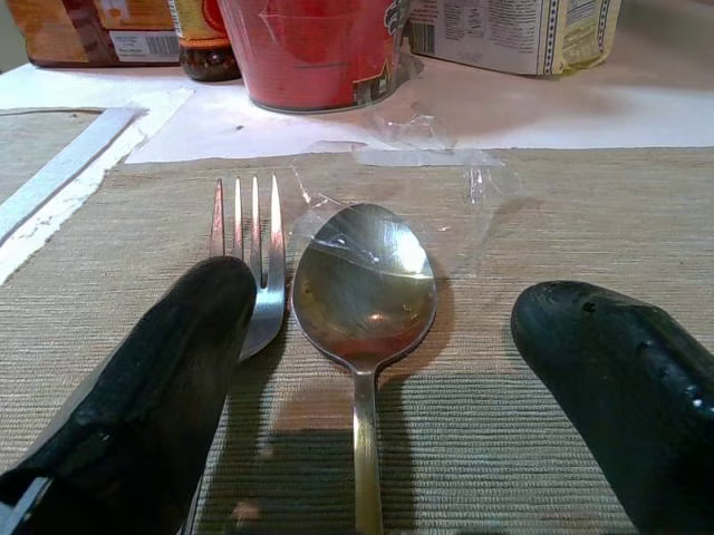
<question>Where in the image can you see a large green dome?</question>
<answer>The camera can't see the large green dome from here.</answer>
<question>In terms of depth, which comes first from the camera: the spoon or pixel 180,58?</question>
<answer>The spoon sits closer.</answer>
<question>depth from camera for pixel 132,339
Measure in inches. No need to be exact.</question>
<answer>The depth is 3 inches.</answer>
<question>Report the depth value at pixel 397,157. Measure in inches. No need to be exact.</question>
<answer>About 9 inches.</answer>
